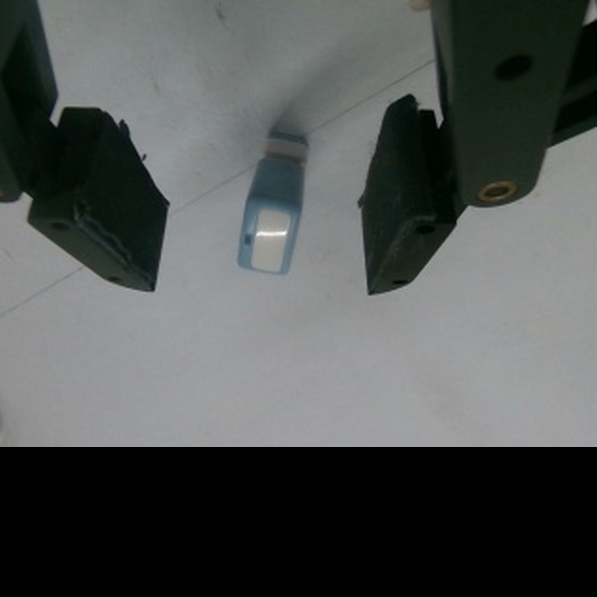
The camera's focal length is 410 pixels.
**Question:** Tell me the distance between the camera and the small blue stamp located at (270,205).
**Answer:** approximately 10.1 cm

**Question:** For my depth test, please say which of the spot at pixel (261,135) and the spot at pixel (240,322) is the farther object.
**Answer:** the spot at pixel (240,322)

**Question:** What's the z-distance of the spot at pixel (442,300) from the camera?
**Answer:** approximately 18.4 cm

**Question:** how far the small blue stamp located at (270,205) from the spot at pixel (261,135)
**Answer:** approximately 5.6 cm

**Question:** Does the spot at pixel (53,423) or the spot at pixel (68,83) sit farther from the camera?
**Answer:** the spot at pixel (53,423)

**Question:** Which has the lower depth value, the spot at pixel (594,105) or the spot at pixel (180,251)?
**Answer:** the spot at pixel (594,105)

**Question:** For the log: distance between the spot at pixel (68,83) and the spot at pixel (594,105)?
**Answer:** approximately 15.2 cm

